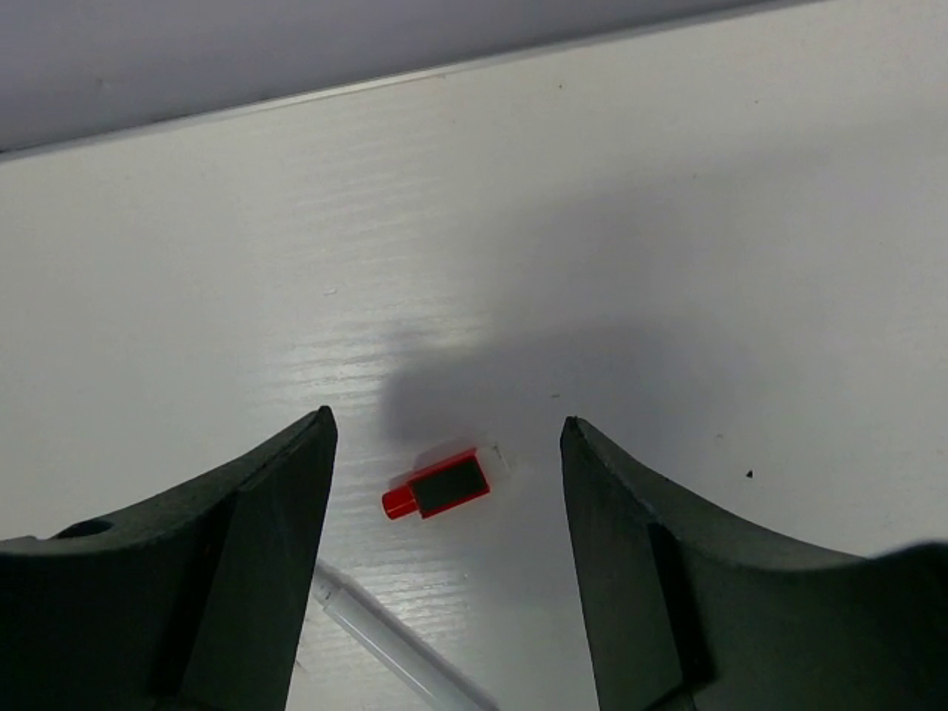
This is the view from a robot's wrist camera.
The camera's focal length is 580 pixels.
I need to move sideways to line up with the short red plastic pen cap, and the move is 0.4 centimeters to the left.
